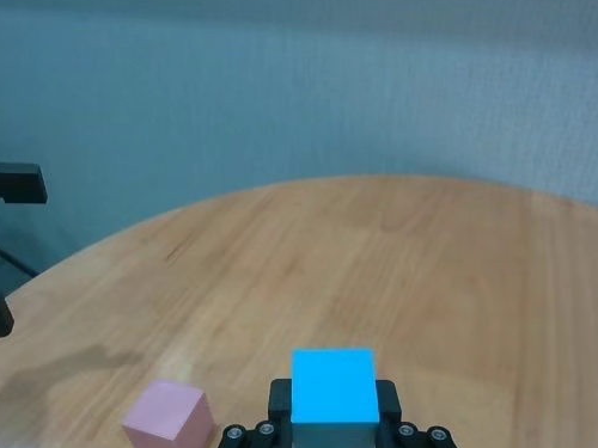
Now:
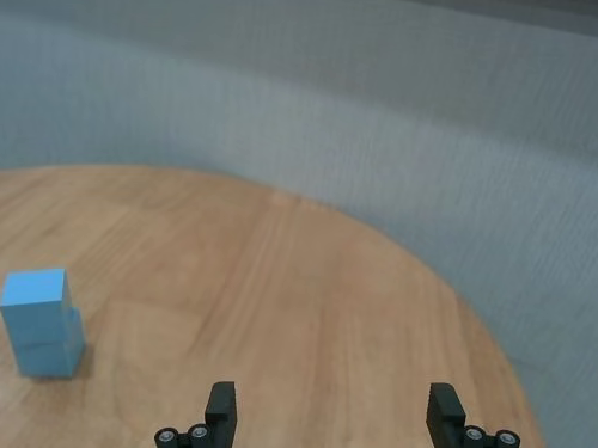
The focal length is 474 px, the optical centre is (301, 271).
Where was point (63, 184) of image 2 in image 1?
[289, 206]
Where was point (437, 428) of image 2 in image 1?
on the gripper
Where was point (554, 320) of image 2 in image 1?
out of view
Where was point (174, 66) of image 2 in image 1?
[402, 54]
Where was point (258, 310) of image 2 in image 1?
[584, 378]
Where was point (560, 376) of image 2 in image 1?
out of view
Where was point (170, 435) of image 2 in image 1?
on the gripper
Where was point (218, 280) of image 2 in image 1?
[510, 331]
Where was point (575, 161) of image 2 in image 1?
out of view
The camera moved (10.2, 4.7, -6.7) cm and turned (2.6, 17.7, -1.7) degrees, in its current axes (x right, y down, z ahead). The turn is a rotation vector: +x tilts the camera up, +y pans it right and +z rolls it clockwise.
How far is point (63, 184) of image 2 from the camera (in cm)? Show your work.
Match in image 1: (289, 206)
Lens distortion: small
With the camera's turn undone = (289, 206) rotated by (-2.6, -17.7, 1.7) degrees = (139, 222)
Parallax in x = 139 - 63 = 76 px
Pixels from centre = 139 - 301 = -162 px
Depth = (focal length × move right - pixels from centre × move ahead) / parallax = (474 × 10.2 - (-162) × (-6.7)) / 76 = (4834.8 - 1085.4) / 76 = 3749.4 / 76 = 49.3 cm
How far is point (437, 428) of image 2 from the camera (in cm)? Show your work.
Match in image 1: it moves with the camera, so can't triangulate
Depth ≈ 15.3 cm
